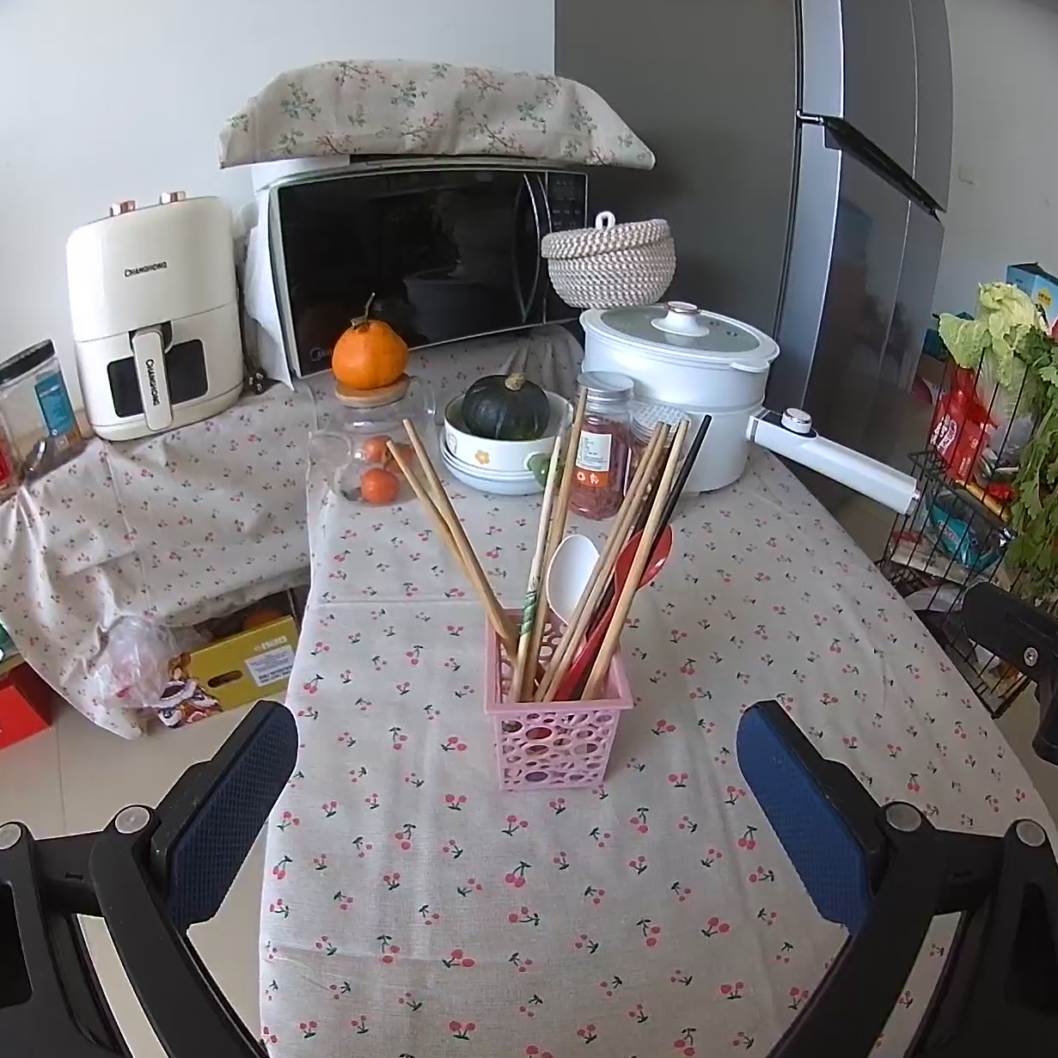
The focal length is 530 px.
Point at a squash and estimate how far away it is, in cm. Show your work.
Location: (504, 407)
Opposite edges: (461, 407), (549, 407)
Apparent size = 549 - 461 = 88 px
Physical size ≈ 9.9 cm
Distance from the camera = focal length × physical size / apparent size = 530 × 9.9 / 88 = 59.6 cm
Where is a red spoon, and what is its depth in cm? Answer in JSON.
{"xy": [577, 675], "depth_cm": 30.6}
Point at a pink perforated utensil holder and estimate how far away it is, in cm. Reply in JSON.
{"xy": [558, 745], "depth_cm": 29.4}
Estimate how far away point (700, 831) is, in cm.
29.6
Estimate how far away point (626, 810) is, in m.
0.312
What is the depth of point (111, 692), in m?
0.483
